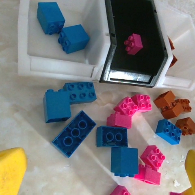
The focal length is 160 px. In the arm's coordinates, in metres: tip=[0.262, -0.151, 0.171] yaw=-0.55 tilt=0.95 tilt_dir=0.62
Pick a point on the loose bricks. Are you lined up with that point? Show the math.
Loose bricks: pixel (111, 136)
Going straight down, the gripper lands at: (52, 161)
Offset right in the image ~ 0.083 m
Offset up in the image ~ 0.038 m
Image right, in the arm's axes = (cos(yaw), sin(yaw)) = (cos(-0.55), sin(-0.55)) = (0.853, -0.523)
Image up, in the arm's axes = (-sin(yaw), cos(yaw)) = (0.523, 0.853)
Move = offset right * image right + offset up * image up = 0.083 * (0.853, -0.523) + 0.038 * (0.523, 0.853) = (0.091, -0.011) m
New position = tip + move = (0.262, -0.151) + (0.091, -0.011) = (0.353, -0.162) m
Length of the move = sqrt(0.091**2 + (-0.011)**2) = 0.092 m
Lined up (within 0.02 m)? 0.092 >= 0.02, so no
